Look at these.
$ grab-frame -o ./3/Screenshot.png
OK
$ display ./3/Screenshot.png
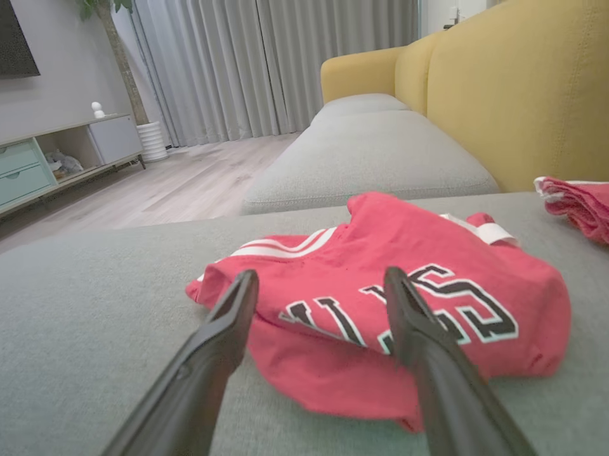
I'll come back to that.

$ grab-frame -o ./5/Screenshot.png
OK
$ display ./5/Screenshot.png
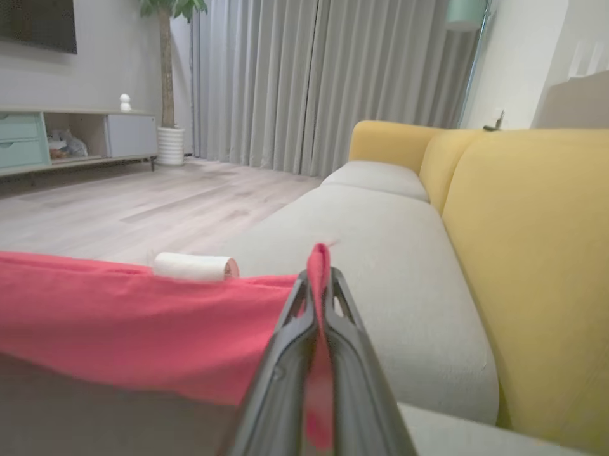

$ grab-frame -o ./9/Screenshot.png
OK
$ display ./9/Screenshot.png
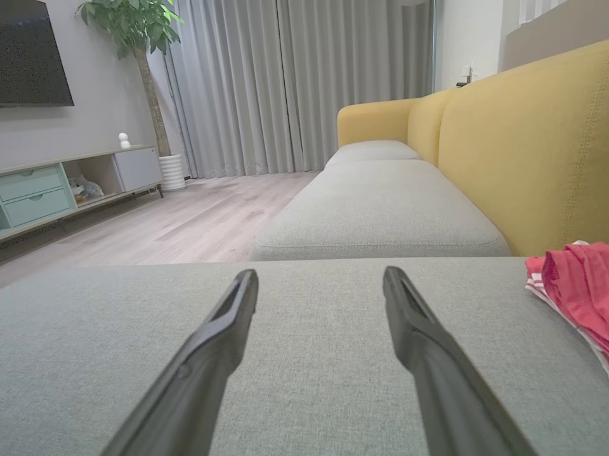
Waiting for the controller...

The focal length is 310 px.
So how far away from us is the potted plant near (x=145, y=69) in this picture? 3124 mm.
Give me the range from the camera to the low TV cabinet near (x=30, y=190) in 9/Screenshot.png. 1898 mm.
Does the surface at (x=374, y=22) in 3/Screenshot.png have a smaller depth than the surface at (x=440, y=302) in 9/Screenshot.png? No.
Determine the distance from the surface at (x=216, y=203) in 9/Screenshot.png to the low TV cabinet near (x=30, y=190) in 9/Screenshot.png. 1175 mm.
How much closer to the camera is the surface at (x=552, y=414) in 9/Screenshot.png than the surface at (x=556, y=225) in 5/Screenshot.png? 255 mm.
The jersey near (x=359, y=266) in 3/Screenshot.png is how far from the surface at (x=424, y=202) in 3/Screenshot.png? 262 mm.
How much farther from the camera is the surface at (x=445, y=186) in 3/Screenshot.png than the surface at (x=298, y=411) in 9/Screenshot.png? 376 mm.
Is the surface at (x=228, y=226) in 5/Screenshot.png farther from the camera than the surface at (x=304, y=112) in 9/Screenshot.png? No.
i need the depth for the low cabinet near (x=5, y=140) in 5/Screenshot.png 1753 mm.
